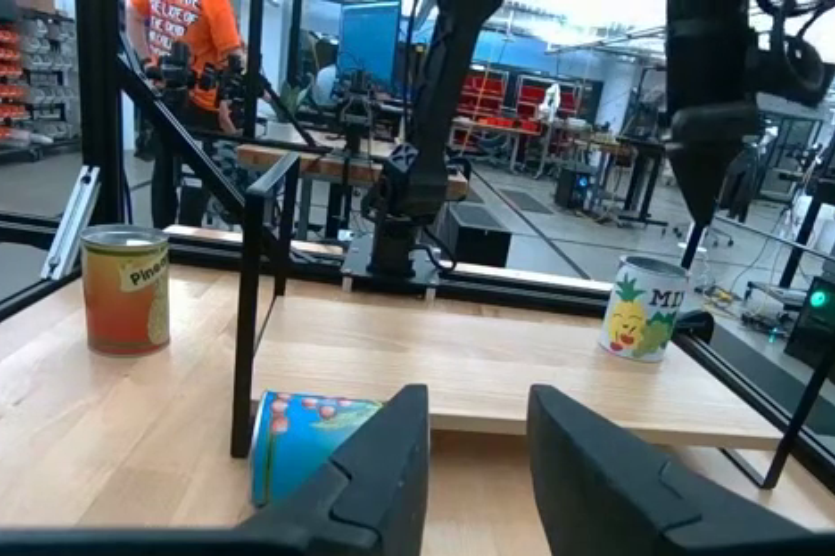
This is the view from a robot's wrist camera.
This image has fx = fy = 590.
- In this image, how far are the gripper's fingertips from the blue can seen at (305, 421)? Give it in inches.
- 9.4in
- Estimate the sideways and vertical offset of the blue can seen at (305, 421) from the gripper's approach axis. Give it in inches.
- left by 3.3in / down by 4.4in
